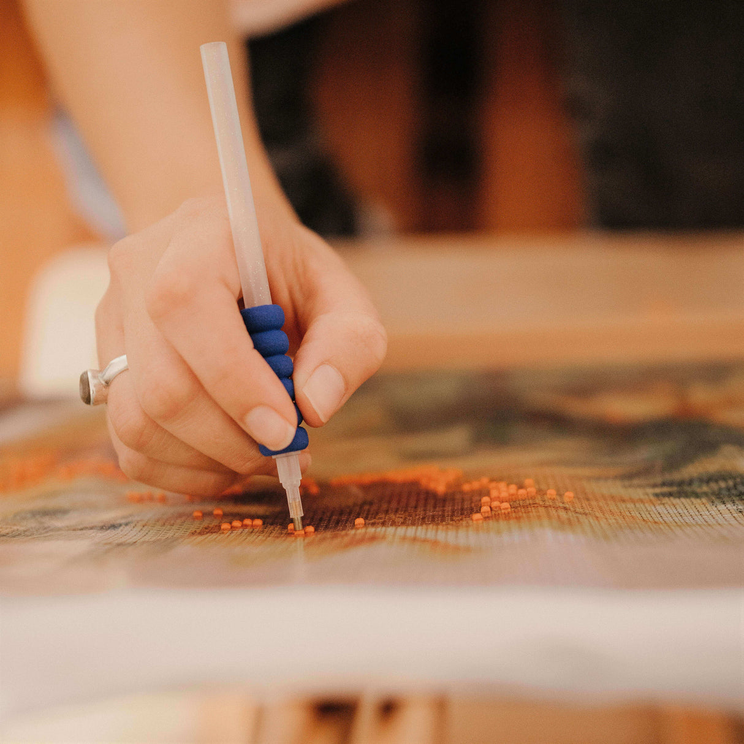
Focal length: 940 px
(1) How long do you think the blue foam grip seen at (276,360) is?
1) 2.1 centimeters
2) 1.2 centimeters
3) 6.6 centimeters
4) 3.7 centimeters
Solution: 4
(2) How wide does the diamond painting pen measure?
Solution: 0.7 centimeters
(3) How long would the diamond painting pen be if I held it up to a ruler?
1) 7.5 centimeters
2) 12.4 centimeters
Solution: 2
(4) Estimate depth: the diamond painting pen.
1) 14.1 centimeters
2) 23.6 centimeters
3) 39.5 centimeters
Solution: 2
